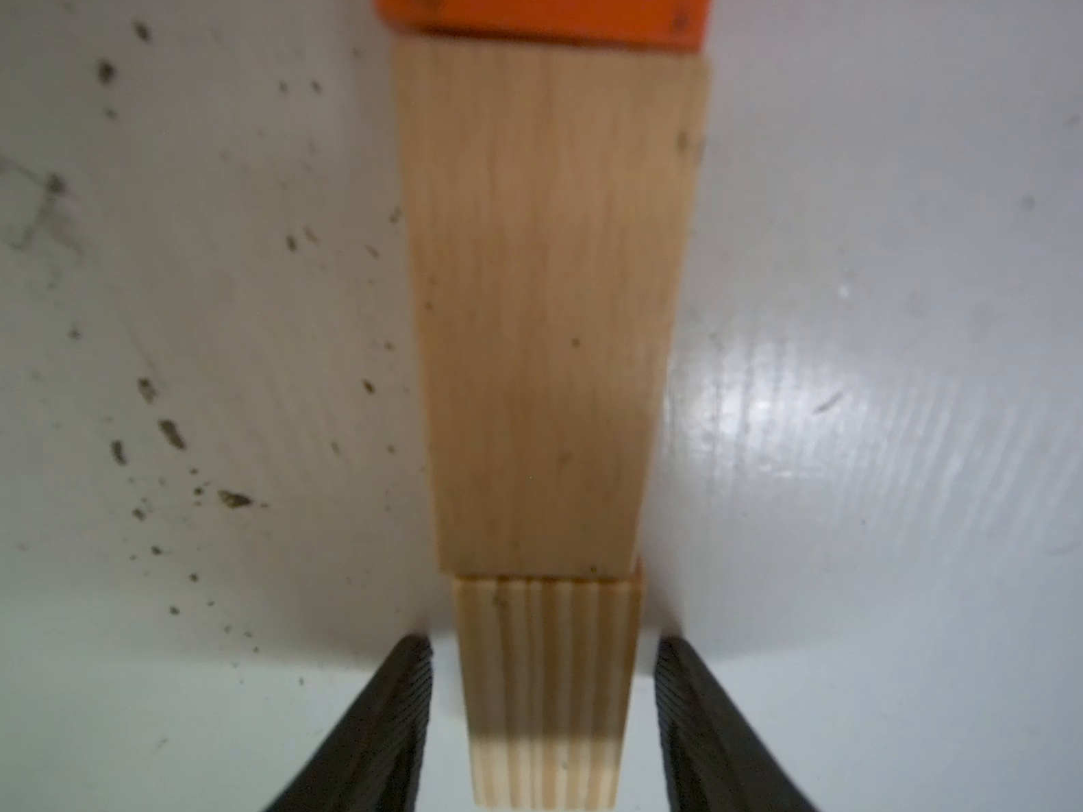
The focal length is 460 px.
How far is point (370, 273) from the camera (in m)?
0.06
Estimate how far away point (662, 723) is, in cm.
9.1
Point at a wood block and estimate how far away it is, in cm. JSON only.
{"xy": [549, 139], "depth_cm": 4.3}
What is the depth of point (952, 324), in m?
0.07
